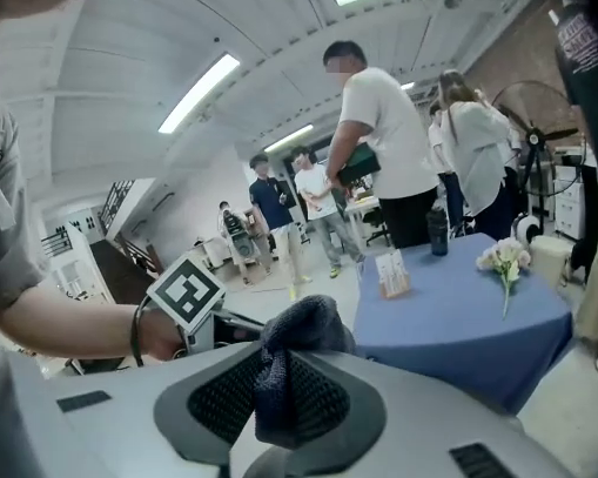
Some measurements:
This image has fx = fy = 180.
Query: In this picture, how far from the camera is point <220, 167>?
Result: 3.45 m, roughly.
Query: Can you tell how far point <277, 109> is from the camera?
Result: About 2.94 m.
Query: How much farther from the camera is point <206, 167> than point <313, 311>?
Result: by 3.42 m
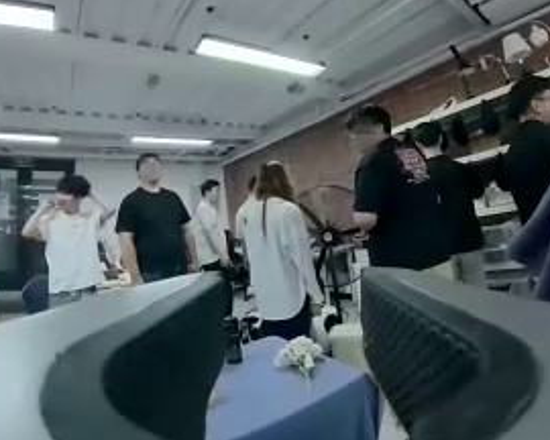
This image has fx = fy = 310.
Query: In this picture, how far from the camera is point <119, 66>?
Result: 2.34 m, roughly.
Query: Can you tell how far point <72, 47> is from the camera?
Result: About 1.98 m.
Query: How much farther from the camera is point <269, 200> than point <416, 257>?
Result: by 0.47 m
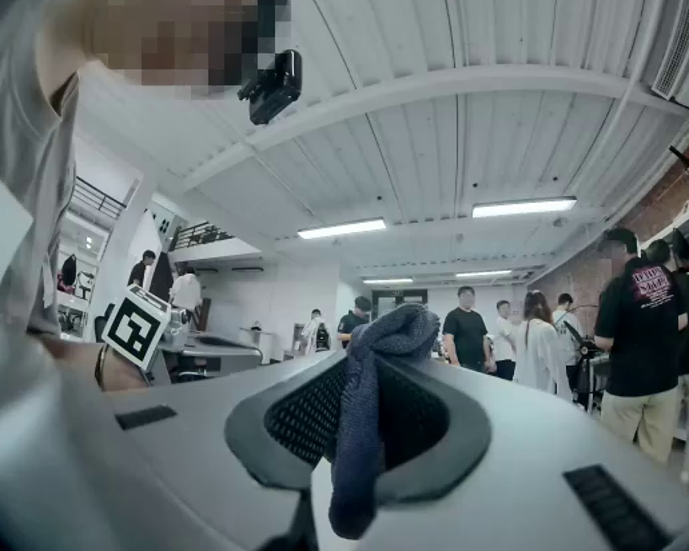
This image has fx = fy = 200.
Query: In this picture, how far from the camera is point <281, 196>?
Result: 2.49 m, roughly.
Query: Can you tell how far point <314, 196> is from the camera?
Result: About 2.43 m.
Query: How much farther from the camera is point <545, 319> than point <517, 95>?
Result: by 0.34 m
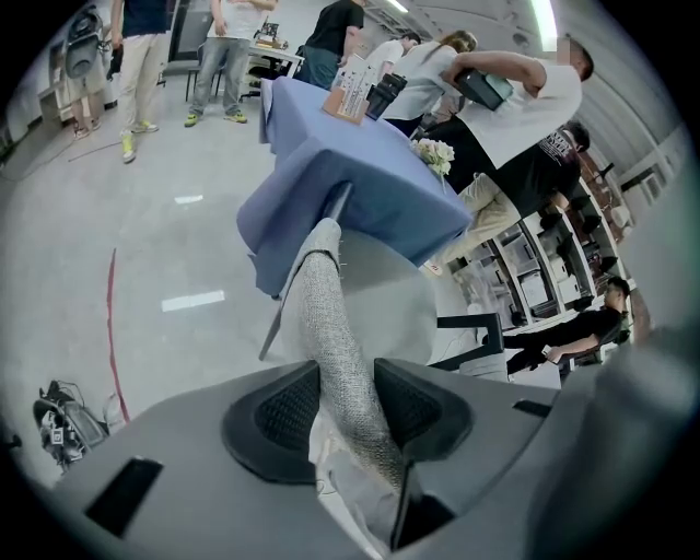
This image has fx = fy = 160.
Query: In this picture, how far from the camera is point <428, 184>?
Result: 0.32 m, roughly.
Query: Can you tell how far point <468, 291> is from the camera?
Result: About 1.50 m.
Query: How much farther from the camera is point <411, 346> than point <387, 150>?
Result: by 0.11 m
